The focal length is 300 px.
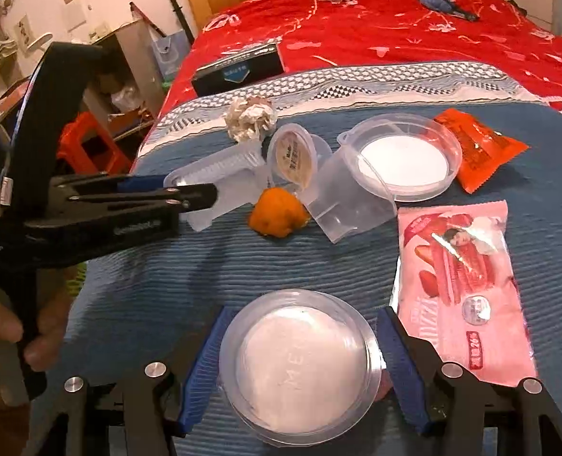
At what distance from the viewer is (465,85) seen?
0.351 m

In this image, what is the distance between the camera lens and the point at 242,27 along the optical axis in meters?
1.066

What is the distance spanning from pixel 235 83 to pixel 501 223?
0.498 meters

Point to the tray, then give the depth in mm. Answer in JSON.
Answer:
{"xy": [225, 167], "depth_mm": 222}

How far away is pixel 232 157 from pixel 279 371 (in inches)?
6.67

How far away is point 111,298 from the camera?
0.214 metres

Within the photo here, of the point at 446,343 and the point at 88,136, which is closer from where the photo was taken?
the point at 446,343

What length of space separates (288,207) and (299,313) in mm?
114

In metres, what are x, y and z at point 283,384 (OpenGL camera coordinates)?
(0.000, -0.059, -0.102)

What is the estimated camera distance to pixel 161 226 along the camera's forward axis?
142 millimetres

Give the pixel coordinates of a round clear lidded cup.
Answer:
(297,373)

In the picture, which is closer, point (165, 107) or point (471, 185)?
point (471, 185)

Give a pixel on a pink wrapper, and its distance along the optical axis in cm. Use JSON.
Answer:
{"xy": [459, 282], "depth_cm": 13.5}

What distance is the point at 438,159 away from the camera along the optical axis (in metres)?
0.210

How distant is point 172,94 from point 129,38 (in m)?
1.062

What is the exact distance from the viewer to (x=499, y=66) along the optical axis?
400 millimetres

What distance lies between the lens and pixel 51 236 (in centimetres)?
9.7

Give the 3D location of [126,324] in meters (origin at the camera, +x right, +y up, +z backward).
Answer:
(-0.118, -0.071, -0.192)

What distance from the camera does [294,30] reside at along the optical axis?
80.5cm

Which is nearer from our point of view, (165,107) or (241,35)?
(165,107)
